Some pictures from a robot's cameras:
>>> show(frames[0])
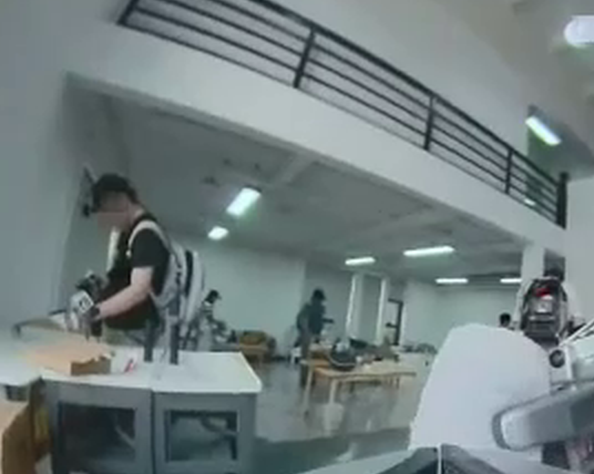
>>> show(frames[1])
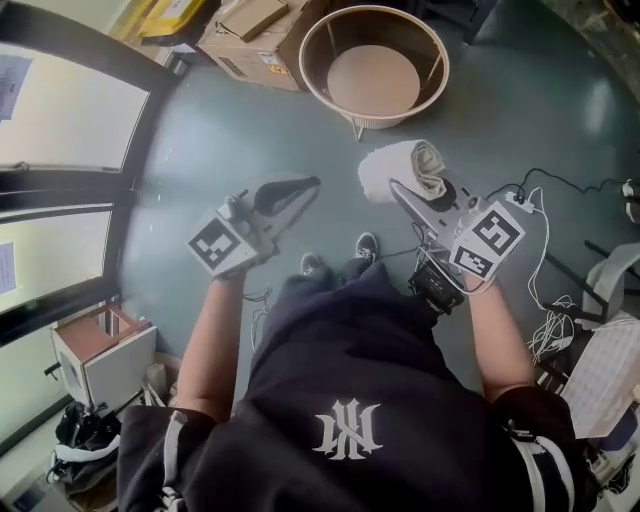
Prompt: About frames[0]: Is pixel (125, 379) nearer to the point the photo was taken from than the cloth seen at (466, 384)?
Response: no

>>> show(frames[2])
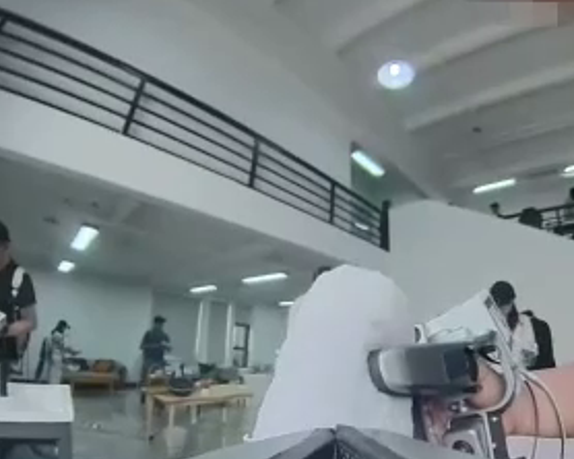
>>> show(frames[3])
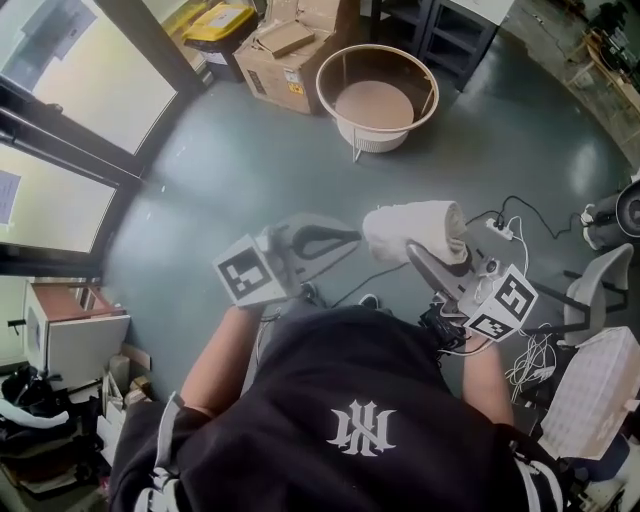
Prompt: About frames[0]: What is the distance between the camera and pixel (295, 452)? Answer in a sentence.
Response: The distance between the lens and pixel (295, 452) is 2.42 m.

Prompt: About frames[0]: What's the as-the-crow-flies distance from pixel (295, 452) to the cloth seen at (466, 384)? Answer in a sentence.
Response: The direct distance between pixel (295, 452) and the cloth seen at (466, 384) works out to 2.76 m.

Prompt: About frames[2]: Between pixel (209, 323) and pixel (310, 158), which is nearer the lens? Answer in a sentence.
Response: Comparing how far pixel (310, 158) and pixel (209, 323) are from the camera, the nearer is pixel (310, 158).

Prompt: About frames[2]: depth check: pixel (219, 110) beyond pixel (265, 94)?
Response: no

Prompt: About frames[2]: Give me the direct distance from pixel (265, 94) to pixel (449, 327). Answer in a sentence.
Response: The vector from pixel (265, 94) to pixel (449, 327) has a length of 4.71 m.

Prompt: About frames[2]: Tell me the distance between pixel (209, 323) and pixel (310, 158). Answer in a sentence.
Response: The actual distance between pixel (209, 323) and pixel (310, 158) is close to 4.28 m.

